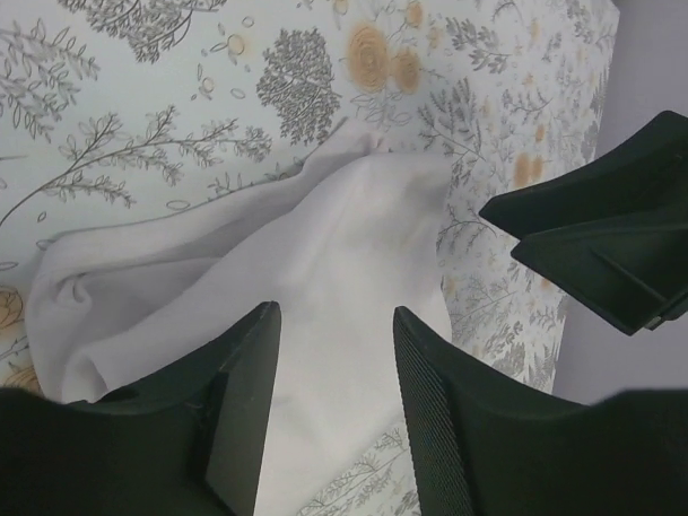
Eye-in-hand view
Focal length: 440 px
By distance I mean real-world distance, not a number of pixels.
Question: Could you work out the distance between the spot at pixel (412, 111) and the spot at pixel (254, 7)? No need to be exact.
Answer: approx. 14 cm

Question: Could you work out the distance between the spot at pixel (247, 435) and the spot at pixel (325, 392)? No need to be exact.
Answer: approx. 15 cm

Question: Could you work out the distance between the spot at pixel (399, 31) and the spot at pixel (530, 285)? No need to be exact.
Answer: approx. 37 cm

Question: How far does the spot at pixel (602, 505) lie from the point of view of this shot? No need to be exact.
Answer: approx. 4 cm

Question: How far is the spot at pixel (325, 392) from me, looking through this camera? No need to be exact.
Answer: approx. 25 cm

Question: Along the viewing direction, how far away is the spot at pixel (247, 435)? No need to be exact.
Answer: approx. 10 cm

